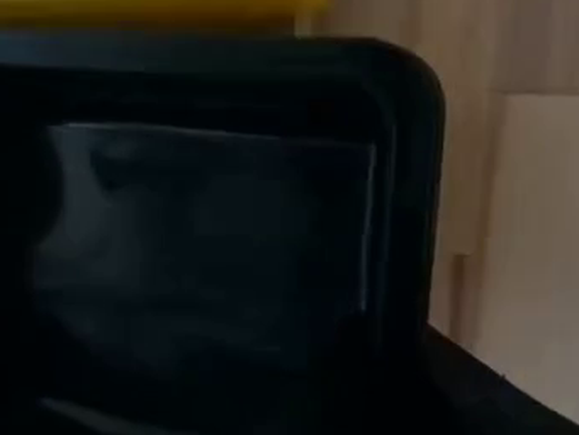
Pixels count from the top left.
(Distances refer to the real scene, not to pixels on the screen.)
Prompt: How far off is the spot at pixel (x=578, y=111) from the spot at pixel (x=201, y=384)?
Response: Roughly 14.1 cm in a straight line.

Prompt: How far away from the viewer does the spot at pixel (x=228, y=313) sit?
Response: It's about 16.4 cm away.

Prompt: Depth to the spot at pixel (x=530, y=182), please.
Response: It's roughly 16.6 cm from the lens.

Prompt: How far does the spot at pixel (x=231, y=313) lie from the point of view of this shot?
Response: 16.4 cm or so.

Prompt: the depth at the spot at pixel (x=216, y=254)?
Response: Roughly 16.2 cm from the viewpoint.

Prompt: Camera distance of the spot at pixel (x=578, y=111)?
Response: 15.8 cm.

